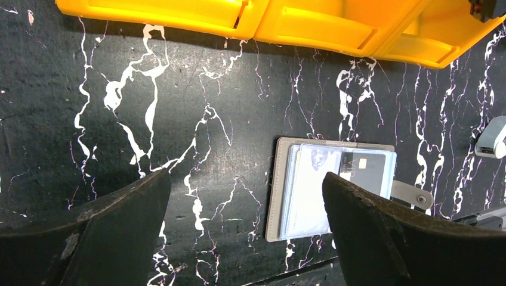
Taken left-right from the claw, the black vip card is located 12.8 centimetres right.
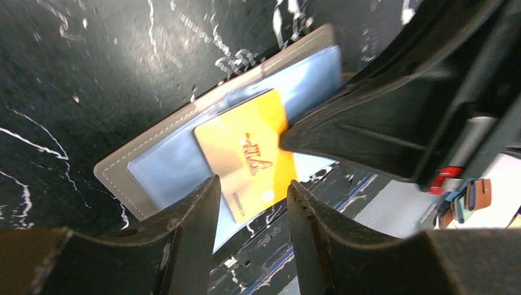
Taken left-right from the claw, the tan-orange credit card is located 0.8 centimetres left.
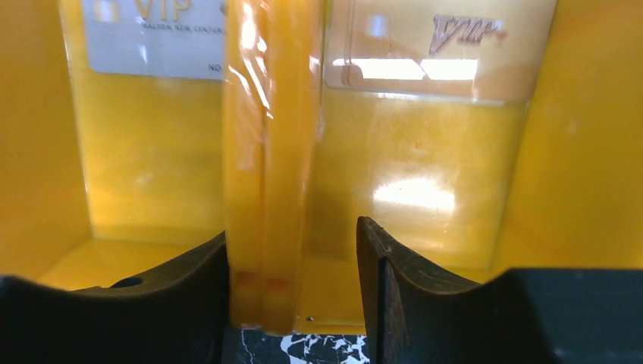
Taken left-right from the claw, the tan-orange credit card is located 7.0 centimetres right.
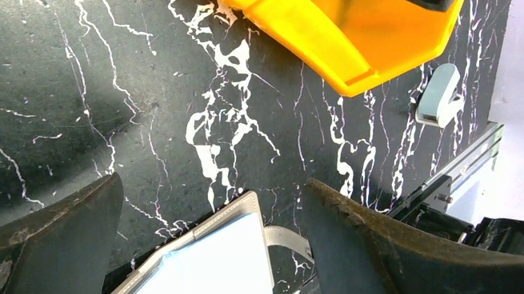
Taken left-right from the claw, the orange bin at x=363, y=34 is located 11.0 centimetres right.
